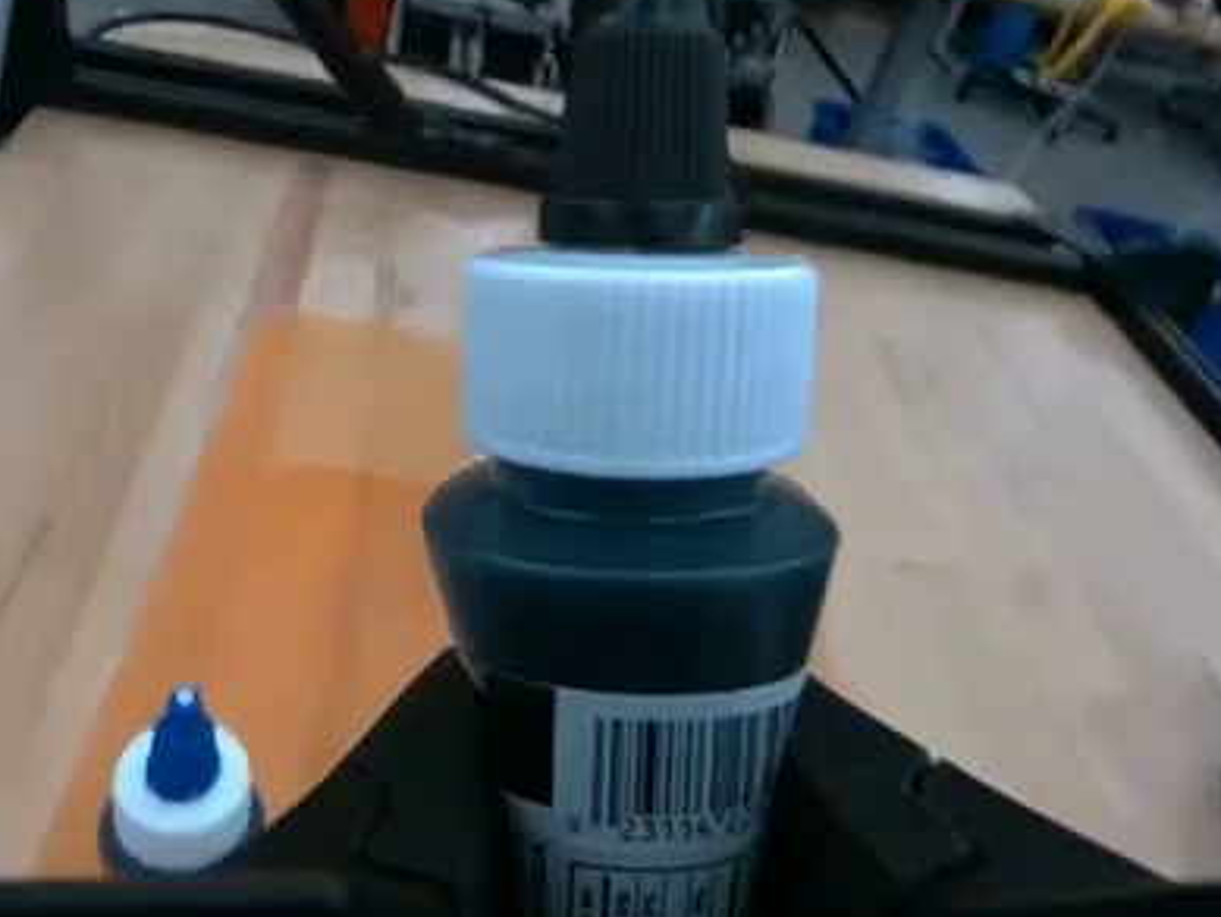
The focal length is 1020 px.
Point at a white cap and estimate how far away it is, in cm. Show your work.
Pixel: (641, 353)
Opposite edges: (468, 360), (809, 370)
Apparent size = sqrt((809 - 468)**2 + (370 - 360)**2) = 341 px
Physical size ~ 2.6 cm
Depth = focal length * physical size / apparent size = 1020 * 2.6 / 341 = 7.8 cm
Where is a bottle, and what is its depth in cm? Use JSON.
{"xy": [629, 551], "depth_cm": 7.4}
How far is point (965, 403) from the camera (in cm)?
57.0
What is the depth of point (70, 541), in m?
0.37
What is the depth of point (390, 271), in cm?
55.4
